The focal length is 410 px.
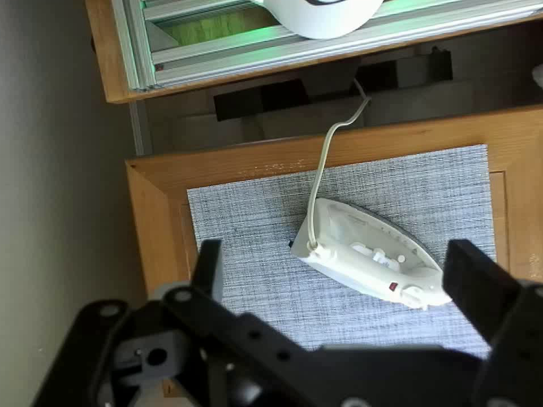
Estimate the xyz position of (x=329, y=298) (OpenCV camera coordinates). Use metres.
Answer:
(0.091, 0.150, 0.655)

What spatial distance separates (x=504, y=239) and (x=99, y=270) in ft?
2.598

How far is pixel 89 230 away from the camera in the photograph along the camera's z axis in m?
0.904

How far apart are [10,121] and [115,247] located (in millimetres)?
400

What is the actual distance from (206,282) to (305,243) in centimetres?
42.6

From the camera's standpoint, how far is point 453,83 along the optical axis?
3.737 feet

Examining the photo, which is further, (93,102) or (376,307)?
(93,102)

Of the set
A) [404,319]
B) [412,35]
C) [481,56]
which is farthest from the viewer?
[481,56]

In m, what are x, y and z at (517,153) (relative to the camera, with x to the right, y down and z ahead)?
(0.331, -0.067, 0.572)

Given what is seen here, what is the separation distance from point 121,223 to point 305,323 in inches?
23.95

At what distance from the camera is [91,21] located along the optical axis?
521 millimetres

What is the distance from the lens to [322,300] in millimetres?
657

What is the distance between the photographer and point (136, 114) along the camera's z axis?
120.1 centimetres

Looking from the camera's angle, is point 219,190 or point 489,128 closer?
point 489,128

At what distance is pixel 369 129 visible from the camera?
60.5cm

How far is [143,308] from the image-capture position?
119 mm

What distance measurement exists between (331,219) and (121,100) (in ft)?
1.094

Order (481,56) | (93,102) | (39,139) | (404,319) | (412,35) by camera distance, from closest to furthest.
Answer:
(412,35), (404,319), (39,139), (93,102), (481,56)

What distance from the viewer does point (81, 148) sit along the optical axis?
91.9 centimetres

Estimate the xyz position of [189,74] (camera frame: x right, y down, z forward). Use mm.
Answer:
(-100, -157, 502)

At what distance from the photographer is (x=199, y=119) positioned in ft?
4.114

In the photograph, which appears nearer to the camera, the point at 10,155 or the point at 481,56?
the point at 10,155

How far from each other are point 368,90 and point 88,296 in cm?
82.5
